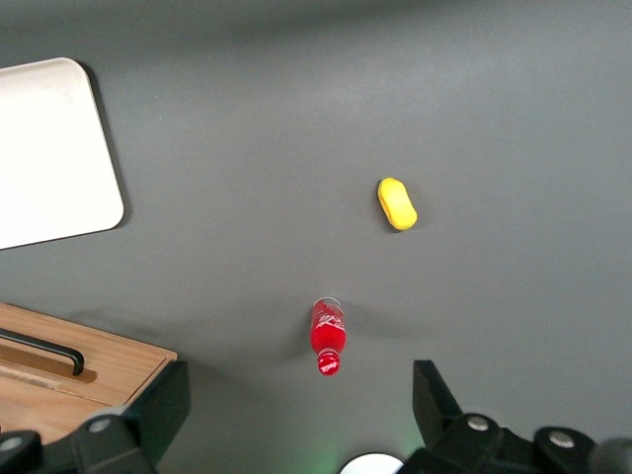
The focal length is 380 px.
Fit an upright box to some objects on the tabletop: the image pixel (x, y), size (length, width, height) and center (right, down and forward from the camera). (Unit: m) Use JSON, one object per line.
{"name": "red soda bottle", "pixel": [328, 331], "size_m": [0.050, 0.047, 0.172], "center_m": [0.016, 0.137, 0.574]}
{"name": "yellow object", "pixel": [393, 197], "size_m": [0.083, 0.044, 0.046], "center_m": [0.125, -0.054, 0.606]}

